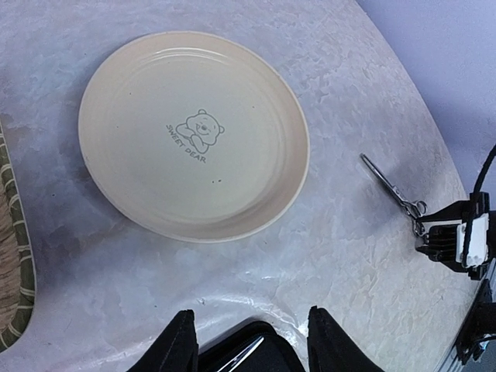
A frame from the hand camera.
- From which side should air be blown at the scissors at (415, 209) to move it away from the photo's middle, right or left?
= left
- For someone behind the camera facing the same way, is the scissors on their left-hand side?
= no
